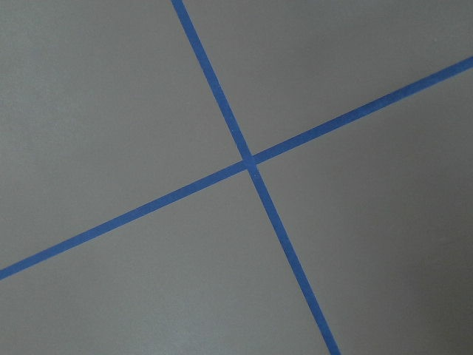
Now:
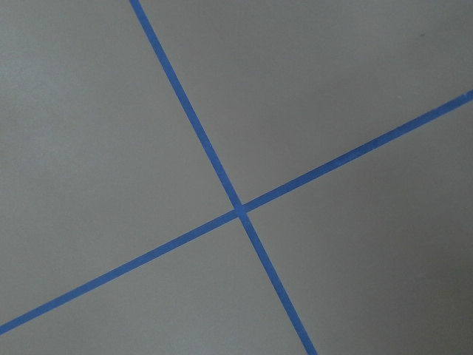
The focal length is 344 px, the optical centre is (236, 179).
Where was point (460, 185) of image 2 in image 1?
out of view
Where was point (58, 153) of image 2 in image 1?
[43, 88]
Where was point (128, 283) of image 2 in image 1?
[120, 239]
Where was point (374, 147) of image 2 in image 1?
[404, 96]
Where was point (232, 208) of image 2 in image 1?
[240, 159]
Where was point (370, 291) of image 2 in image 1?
[388, 255]
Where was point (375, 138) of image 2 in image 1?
[406, 86]
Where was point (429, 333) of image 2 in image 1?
[447, 302]
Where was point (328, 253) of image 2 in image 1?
[345, 212]
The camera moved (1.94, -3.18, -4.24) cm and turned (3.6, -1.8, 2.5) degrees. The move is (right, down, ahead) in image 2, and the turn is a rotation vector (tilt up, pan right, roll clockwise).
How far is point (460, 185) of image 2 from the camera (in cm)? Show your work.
Same point in image 1: out of view, so can't triangulate
Estimated depth ≈ 36.2 cm
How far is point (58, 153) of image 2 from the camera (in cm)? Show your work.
Same point in image 1: (43, 88)
Lens distortion: small
Without the rotation = (43, 88) rotated by (-3.6, 1.8, -2.5) degrees = (56, 120)
Disparity in y = 120 - 153 = -33 px
Pixels from centre = 120 - 179 = -59 px
Depth = (focal length * move down - pixels from centre * move ahead) / disparity = (344 * (-3.18) - (-59) * (-4.24)) / (-33) = (-1093.92 - 250.16) / (-33) = -1344.08 / (-33) = 40.7 cm
